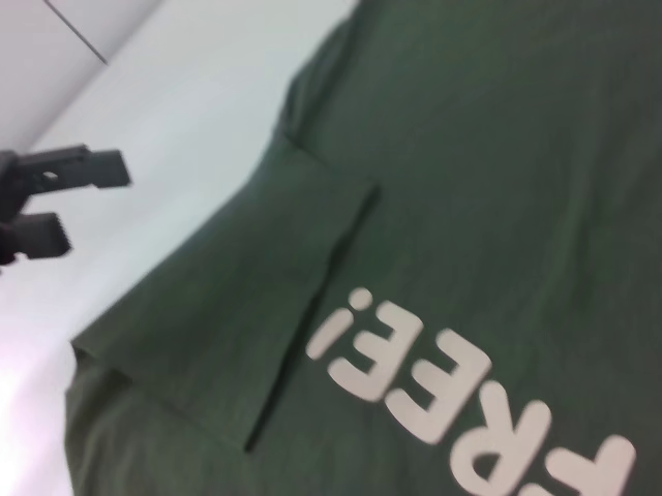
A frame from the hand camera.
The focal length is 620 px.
- Please determine how far apart the white table located at (156, 124) and the spot at (196, 56) are. Measure in m. Leave out the unit.
= 0.087
- How far away does the white table located at (156, 124) sit from the point where this was shot? Measure in m. Leave out the unit.
= 0.595
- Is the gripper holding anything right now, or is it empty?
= It's empty, with nothing between its fingers.
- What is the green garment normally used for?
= It's worn on the upper body as clothing.
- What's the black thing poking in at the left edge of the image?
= It's the gripper, with two dark fingers.
